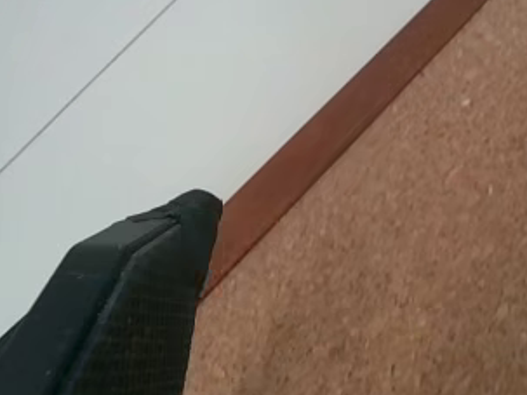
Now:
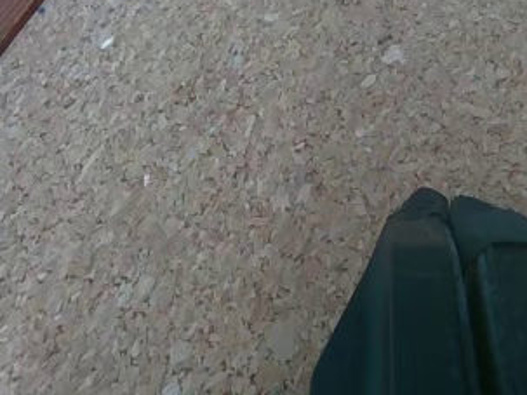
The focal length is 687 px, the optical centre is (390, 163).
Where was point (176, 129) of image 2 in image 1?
[511, 163]
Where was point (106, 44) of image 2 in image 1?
[465, 103]
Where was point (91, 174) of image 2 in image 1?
[454, 180]
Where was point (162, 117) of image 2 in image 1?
[502, 154]
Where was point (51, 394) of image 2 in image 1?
[429, 296]
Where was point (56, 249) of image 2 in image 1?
[432, 218]
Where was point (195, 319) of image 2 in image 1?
[520, 274]
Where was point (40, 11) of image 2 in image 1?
[422, 75]
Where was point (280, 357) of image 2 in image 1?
out of view
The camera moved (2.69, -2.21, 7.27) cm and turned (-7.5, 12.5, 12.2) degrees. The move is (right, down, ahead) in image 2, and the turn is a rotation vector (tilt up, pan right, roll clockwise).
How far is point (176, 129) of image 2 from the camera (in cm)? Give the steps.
Same point in image 1: (511, 163)
Lens distortion: small
Corrected for the turn = (511, 163) rotated by (7.5, -12.5, -12.2) degrees = (349, 64)
Shift in x = 349 - 176 = 173 px
Pixels from centre = 349 - 390 = -41 px
Depth = (focal length × move right - pixels from centre × move ahead) / shift = (687 × 2.69 - (-41) × 7.27) / 173 = (1848.03 - (-298.07)) / 173 = 2146.1 / 173 = 12.4 cm
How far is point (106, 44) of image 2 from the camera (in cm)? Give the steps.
Same point in image 1: (465, 103)
Lens distortion: small
Corrected for the turn = (465, 103) rotated by (7.5, -12.5, -12.2) degrees = (291, 12)
Shift in x = 291 - 106 = 185 px
Pixels from centre = 291 - 390 = -99 px
Depth = (focal length × move right - pixels from centre × move ahead) / shift = (687 × 2.69 - (-99) × 7.27) / 185 = (1848.03 - (-719.73)) / 185 = 2567.76 / 185 = 13.9 cm
